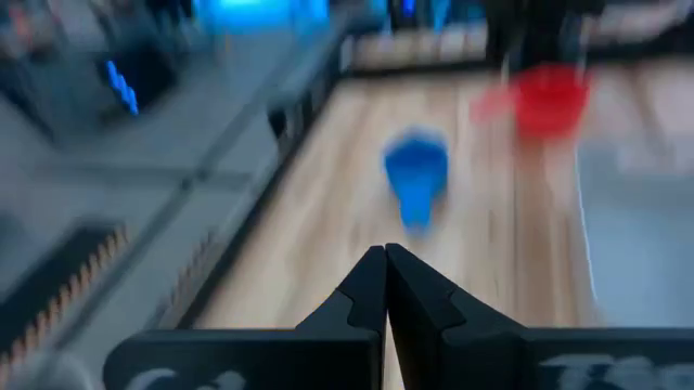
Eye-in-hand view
the blue measuring cup seen at <418, 156> measured width - 7.2 centimeters
